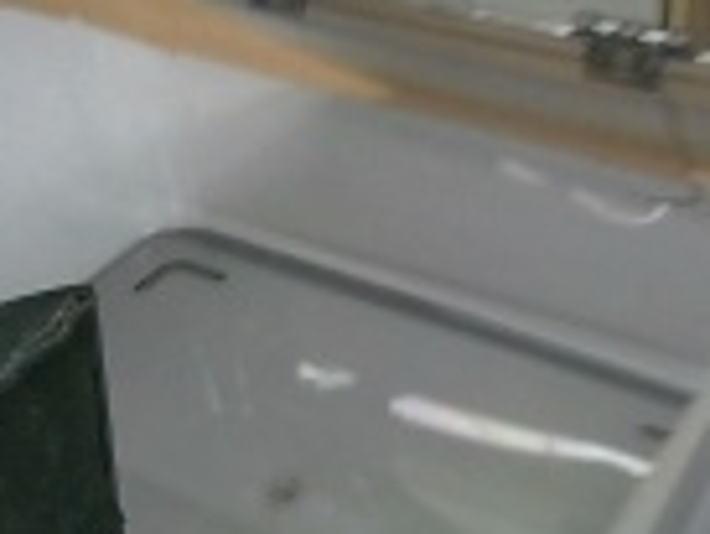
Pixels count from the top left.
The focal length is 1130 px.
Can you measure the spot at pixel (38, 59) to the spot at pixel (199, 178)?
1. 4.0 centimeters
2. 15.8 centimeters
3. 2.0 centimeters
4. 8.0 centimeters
4
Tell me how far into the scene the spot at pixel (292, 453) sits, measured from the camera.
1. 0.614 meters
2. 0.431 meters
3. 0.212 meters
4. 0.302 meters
4
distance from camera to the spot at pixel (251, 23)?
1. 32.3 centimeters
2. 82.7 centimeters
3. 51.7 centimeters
1
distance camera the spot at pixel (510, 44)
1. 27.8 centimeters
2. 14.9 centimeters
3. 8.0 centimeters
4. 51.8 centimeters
1
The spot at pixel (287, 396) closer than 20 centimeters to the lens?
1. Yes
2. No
2
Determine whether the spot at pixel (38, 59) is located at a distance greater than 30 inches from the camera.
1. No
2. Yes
1
